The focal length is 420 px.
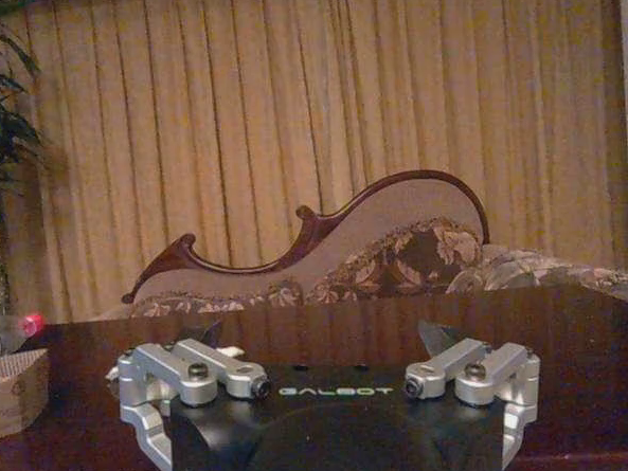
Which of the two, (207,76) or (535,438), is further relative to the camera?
(207,76)

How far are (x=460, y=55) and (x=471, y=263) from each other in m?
1.376

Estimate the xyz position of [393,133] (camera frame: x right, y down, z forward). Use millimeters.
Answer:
(454, -583, 2383)

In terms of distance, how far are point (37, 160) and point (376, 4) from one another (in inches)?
86.49

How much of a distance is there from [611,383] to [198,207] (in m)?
2.295

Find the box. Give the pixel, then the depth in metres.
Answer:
(4,395), 0.358 metres

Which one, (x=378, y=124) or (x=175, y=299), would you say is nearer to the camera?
(x=175, y=299)

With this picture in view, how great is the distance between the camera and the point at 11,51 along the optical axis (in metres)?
2.338

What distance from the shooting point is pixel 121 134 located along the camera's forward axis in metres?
2.414

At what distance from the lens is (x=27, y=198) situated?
2.453m

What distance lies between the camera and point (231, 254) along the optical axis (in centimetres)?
247.0

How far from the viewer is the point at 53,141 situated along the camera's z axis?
242.8cm

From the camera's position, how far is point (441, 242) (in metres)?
1.604

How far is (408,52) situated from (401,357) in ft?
7.421

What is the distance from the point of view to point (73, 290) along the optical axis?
249.3cm

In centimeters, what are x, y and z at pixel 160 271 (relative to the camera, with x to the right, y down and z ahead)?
(-72.3, 16.9, 192.8)

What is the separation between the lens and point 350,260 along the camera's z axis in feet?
5.533
